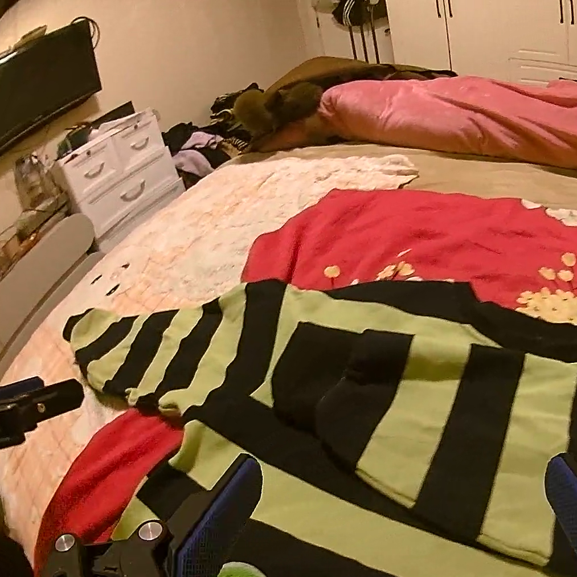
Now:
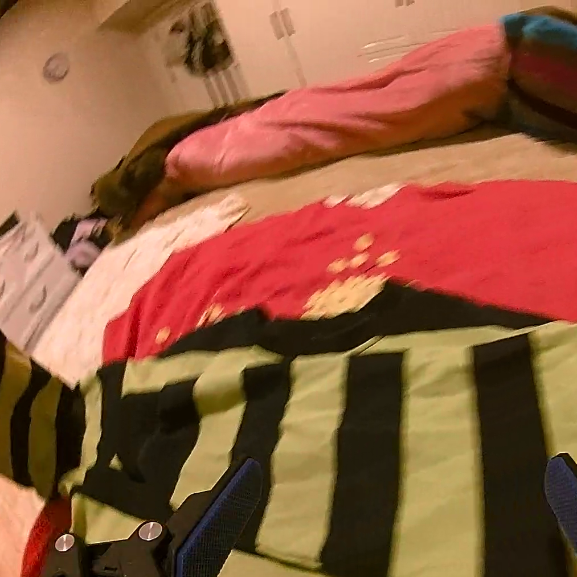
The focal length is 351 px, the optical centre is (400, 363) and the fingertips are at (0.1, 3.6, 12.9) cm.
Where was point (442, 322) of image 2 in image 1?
out of view
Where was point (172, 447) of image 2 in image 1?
[356, 402]
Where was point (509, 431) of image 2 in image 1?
out of view
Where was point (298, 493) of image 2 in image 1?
[525, 487]
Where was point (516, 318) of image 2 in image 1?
out of view
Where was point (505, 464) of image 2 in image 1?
out of view
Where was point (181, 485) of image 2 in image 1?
[372, 448]
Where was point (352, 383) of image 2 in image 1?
out of view
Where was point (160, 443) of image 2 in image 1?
[345, 394]
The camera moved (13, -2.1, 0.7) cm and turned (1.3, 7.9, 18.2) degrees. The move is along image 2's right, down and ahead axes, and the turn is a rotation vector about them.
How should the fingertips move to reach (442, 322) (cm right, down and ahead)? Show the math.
In image 1: out of view, so can't triangulate
Estimated depth: about 24.7 cm
Right of the camera = (x - centre x) * depth / focal length = (442 - 400) * 24.7 / 351 = 3.0 cm
Down from the camera = (y - centre y) * depth / focal length = (322 - 363) * 24.7 / 351 = -2.9 cm
From the fingertips = (right, down, depth) - fingertips = (3.0, -2.9, 24.7) - (0.1, 3.6, 12.9) = (2.9, -6.5, 11.8) cm
Between the fingers? no
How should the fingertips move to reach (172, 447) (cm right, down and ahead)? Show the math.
In image 1: (356, 402)
Lens distortion: too large to triangulate
Estimated depth: about 21.9 cm
Right of the camera: about -17.2 cm
Down from the camera: about 6.4 cm
From the fingertips = (right, down, depth) - fingertips = (-17.2, 6.4, 21.9) - (0.1, 3.6, 12.9) = (-17.3, 2.8, 9.0) cm
Between the fingers? no
